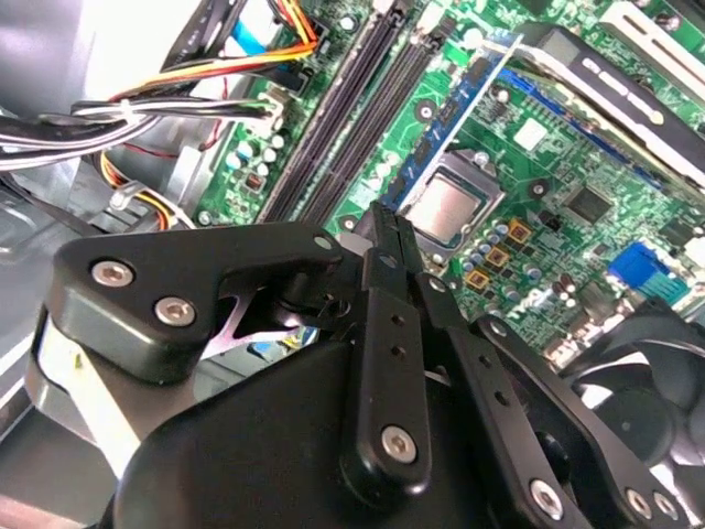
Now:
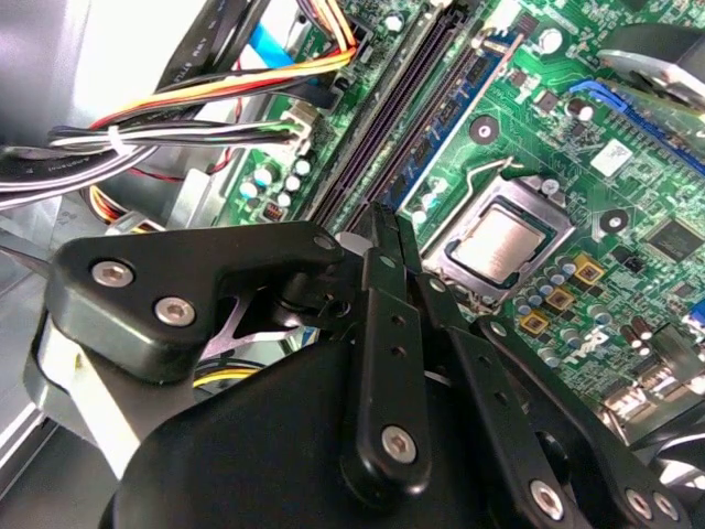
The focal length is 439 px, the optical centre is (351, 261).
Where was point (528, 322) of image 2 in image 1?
[472, 278]
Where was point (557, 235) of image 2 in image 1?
[491, 200]
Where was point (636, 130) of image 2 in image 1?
[547, 111]
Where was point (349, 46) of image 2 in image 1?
[311, 40]
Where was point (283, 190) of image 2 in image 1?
[262, 161]
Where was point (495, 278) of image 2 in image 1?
[442, 238]
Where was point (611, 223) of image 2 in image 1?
[535, 190]
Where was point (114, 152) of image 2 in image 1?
[124, 122]
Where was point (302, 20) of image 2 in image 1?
[276, 22]
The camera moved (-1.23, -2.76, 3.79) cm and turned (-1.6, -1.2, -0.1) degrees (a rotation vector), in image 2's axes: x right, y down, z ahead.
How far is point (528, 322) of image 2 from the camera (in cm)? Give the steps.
In image 1: (472, 278)
Lens distortion: small
With the camera's turn undone = (472, 278) rotated by (1.6, 1.2, 0.1) degrees = (482, 266)
Shift in y = 266 - 322 = -56 px
Pixels from centre = 266 - 261 = 5 px
Depth = (focal length · move down - pixels from centre · move ahead) / shift = (439 · (-2.76) - 5 · 3.79) / (-56) = (-1211.64 - 18.95) / (-56) = -1230.59 / (-56) = 22.0 cm
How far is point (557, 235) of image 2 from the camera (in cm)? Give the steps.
In image 1: (491, 200)
Lens distortion: small
With the camera's turn undone = (491, 200) rotated by (1.6, 1.2, 0.1) degrees = (502, 187)
Shift in x = 502 - 557 = -55 px
Pixels from centre = 502 - 351 = 151 px
Depth = (focal length · move right - pixels from centre · move ahead) / shift = (439 · (-1.23) - 151 · 3.79) / (-55) = (-539.97 - 572.29) / (-55) = -1112.26 / (-55) = 20.2 cm
